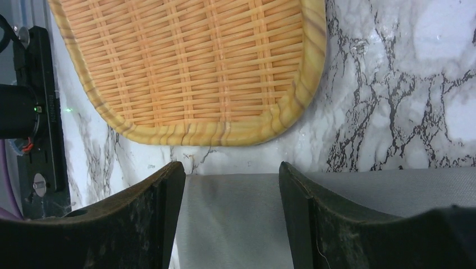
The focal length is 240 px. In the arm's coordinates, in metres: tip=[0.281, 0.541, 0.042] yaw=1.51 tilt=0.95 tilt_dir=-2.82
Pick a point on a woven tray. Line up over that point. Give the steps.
Woven tray: pixel (198, 69)
Spot straight below the gripper: (246, 162)
Offset right in the image: about -0.027 m
Offset up in the image: about 0.063 m
Image right, in the arm's axes = (cos(yaw), sin(yaw)) = (cos(1.51), sin(1.51)) = (0.061, 0.998)
Image up, in the arm's axes = (-sin(yaw), cos(yaw)) = (-0.998, 0.061)
Move = offset right * image right + offset up * image up = -0.027 * (0.061, 0.998) + 0.063 * (-0.998, 0.061) = (-0.065, -0.023) m
Goal = tip + move = (0.281, 0.541) + (-0.065, -0.023) = (0.216, 0.518) m
Distance to move = sqrt((-0.065)^2 + (-0.023)^2) = 0.069 m
Lined up before the move (within 0.02 m)? 0.069 >= 0.02, so no
